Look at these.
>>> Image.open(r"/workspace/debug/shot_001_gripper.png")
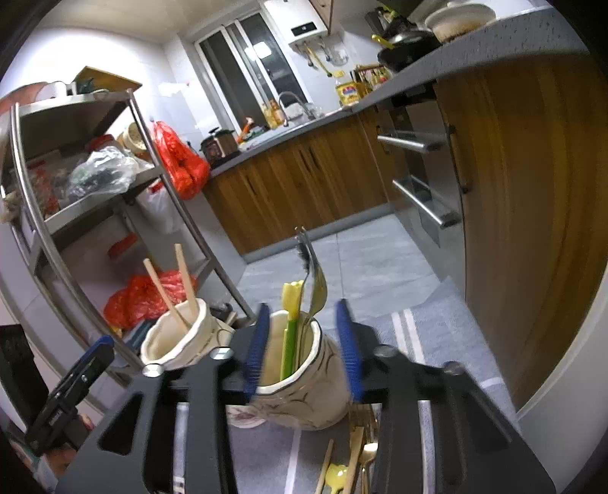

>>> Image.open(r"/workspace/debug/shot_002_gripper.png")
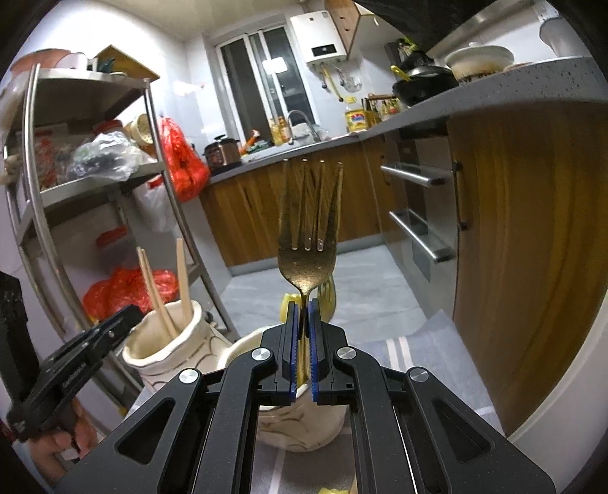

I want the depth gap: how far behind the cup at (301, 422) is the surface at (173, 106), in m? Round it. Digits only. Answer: 1.2
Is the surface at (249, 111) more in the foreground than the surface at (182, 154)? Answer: No
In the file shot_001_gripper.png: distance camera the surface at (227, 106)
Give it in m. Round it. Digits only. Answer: 1.8
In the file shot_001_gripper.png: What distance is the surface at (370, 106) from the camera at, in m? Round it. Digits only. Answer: 0.9
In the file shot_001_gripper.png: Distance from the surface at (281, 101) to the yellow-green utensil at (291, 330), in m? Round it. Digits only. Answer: 2.0
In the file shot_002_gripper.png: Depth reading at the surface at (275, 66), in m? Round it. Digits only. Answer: 1.7
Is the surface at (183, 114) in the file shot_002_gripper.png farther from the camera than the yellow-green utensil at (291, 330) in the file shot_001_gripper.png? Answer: Yes
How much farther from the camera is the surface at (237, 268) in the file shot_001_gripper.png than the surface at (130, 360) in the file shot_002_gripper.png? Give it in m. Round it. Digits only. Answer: 1.6
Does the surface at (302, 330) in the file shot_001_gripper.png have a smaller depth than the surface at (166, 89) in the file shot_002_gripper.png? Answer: Yes
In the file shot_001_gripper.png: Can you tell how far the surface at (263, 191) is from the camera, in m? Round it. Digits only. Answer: 1.6
